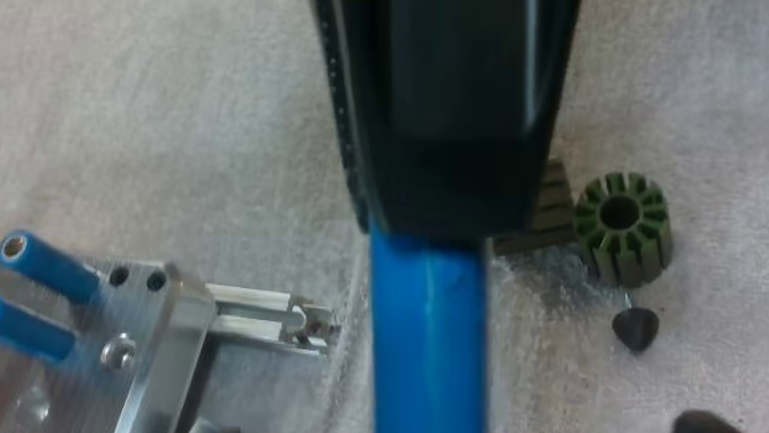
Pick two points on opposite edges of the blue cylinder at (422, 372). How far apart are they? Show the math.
Physical size ~ 1.7 cm
Endpoints: (375, 373), (486, 372)
Size in the image = sqrt((486 - 375)**2 + (373 - 372)**2) = 111 px
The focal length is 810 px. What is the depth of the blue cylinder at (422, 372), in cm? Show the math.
Depth = focal length * physical size / size in the image = 810 * 1.7 / 111 = 12.4 cm
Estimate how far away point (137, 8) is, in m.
0.561
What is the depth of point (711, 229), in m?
0.376
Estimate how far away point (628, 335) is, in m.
0.354
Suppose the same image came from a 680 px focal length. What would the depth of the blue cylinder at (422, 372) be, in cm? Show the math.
Depth = focal length * physical size / size in the image = 680 * 1.7 / 111 = 10.4 cm
